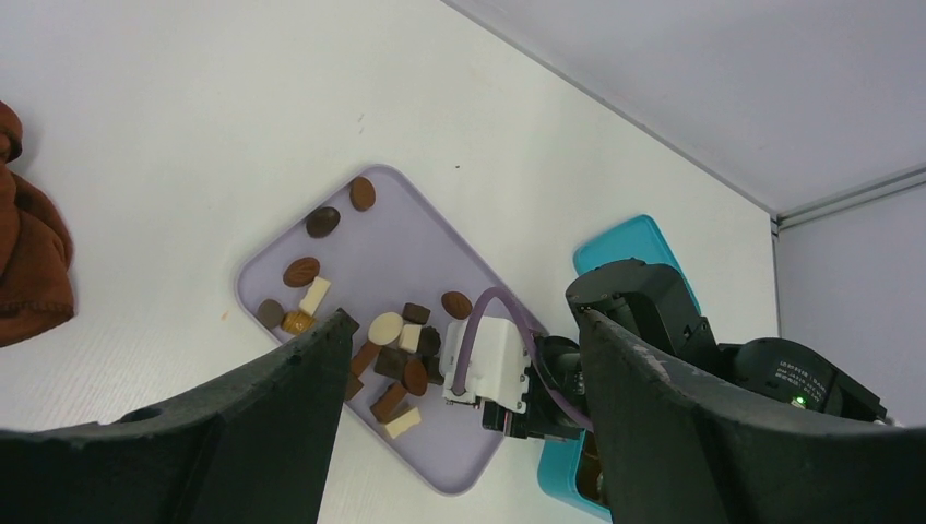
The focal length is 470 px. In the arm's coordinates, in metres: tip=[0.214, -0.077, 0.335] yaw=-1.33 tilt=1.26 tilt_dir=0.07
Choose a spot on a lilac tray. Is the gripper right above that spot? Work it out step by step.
Lilac tray: pixel (393, 255)
Spot straight below the gripper: (294, 392)
Error right in the picture ~ 0.084 m
Error up in the picture ~ 0.143 m
Picture right, in the arm's axes = (cos(yaw), sin(yaw)) = (cos(-1.33), sin(-1.33)) = (0.238, -0.971)
Picture up, in the arm's axes = (-sin(yaw), cos(yaw)) = (0.971, 0.238)
Move = error right * picture right + error up * picture up = 0.084 * (0.238, -0.971) + 0.143 * (0.971, 0.238) = (0.159, -0.048) m
Goal = tip + move = (0.214, -0.077) + (0.159, -0.048) = (0.373, -0.125) m
Length of the move = sqrt(0.159**2 + (-0.048)**2) = 0.166 m
Lined up (within 0.02 m)? 0.166 >= 0.02, so no
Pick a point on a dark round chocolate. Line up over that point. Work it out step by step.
Dark round chocolate: pixel (322, 218)
Spot straight below the gripper: (294, 392)
Error right in the picture ~ 0.004 m
Error up in the picture ~ 0.162 m
Picture right, in the arm's axes = (cos(yaw), sin(yaw)) = (cos(-1.33), sin(-1.33)) = (0.238, -0.971)
Picture up, in the arm's axes = (-sin(yaw), cos(yaw)) = (0.971, 0.238)
Move = error right * picture right + error up * picture up = 0.004 * (0.238, -0.971) + 0.162 * (0.971, 0.238) = (0.158, 0.035) m
Goal = tip + move = (0.214, -0.077) + (0.158, 0.035) = (0.372, -0.042) m
Length of the move = sqrt(0.158**2 + 0.035**2) = 0.162 m
Lined up before the move (within 0.02 m)? 0.162 >= 0.02, so no
